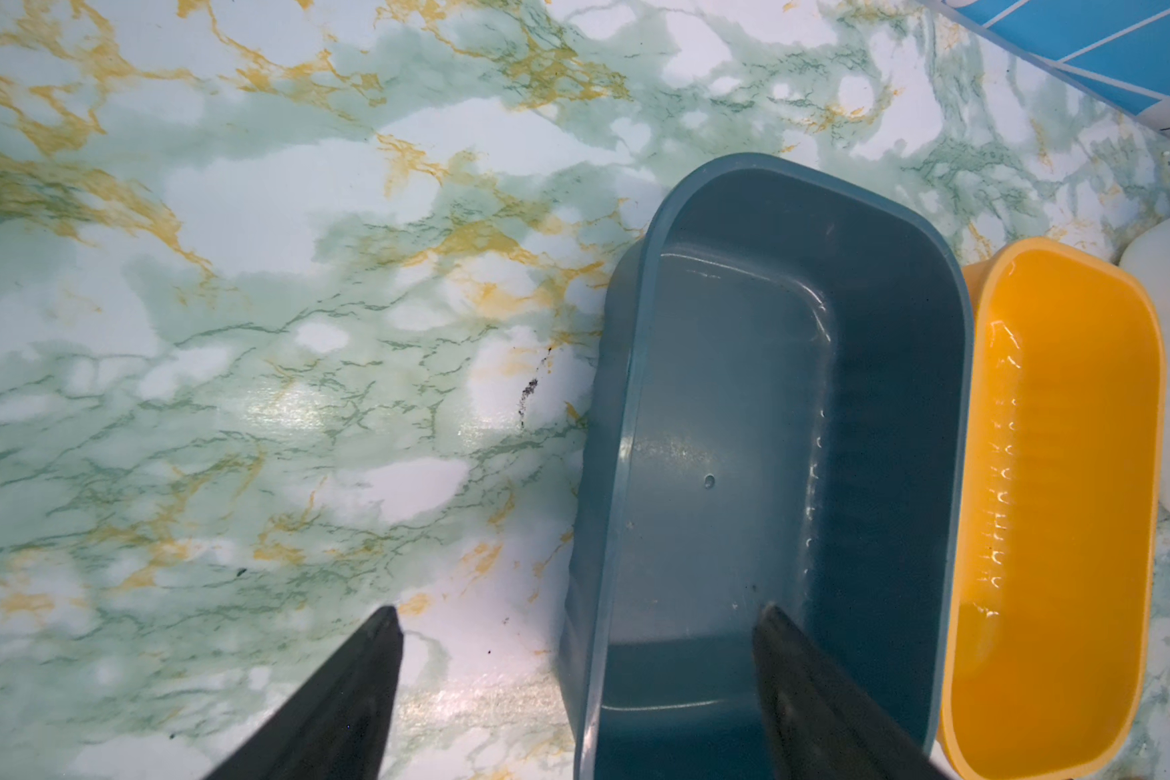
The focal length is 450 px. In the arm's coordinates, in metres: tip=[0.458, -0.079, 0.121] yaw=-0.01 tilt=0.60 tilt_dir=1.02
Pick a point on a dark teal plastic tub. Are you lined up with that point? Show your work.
Dark teal plastic tub: at (771, 460)
Where the gripper would land, going straight down: (486, 508)
Gap right in the picture ≈ 0.149 m
Gap up in the picture ≈ 0.012 m
Picture right, in the arm's axes = (cos(yaw), sin(yaw)) = (cos(-0.01), sin(-0.01)) = (1.000, -0.010)
Picture up, in the arm's axes = (-sin(yaw), cos(yaw)) = (0.010, 1.000)
Move = gap right × picture right + gap up × picture up = 0.149 × (1.000, -0.010) + 0.012 × (0.010, 1.000) = (0.149, 0.011) m
New position = tip + move = (0.458, -0.079) + (0.149, 0.011) = (0.607, -0.068) m
Distance to move = √(0.149² + 0.011²) = 0.149 m
Lined up (within 0.02 m)? 0.149 ≥ 0.02, so no
